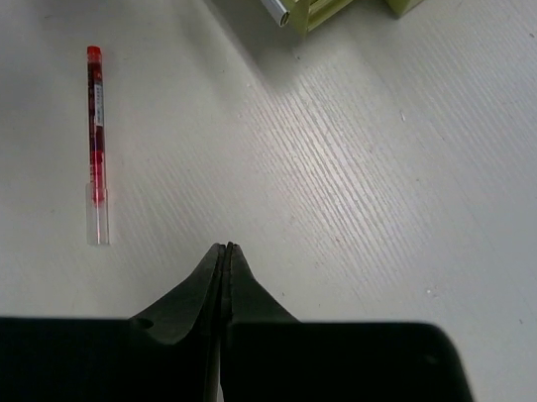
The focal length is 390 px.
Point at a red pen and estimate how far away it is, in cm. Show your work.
Pixel: (96, 189)
Edges: (93, 45), (98, 243)
Span in pixels = sqrt((98 - 93)^2 + (243 - 45)^2) = 198 px
Physical span ≈ 14.2 cm
Depth = focal length * physical span / span in pixels = 390 * 14.2 / 198 = 28.0 cm
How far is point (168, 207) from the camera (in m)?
0.274
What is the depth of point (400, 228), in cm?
26.2
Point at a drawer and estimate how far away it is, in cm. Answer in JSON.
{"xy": [300, 2], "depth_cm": 20.1}
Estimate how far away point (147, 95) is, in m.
0.278
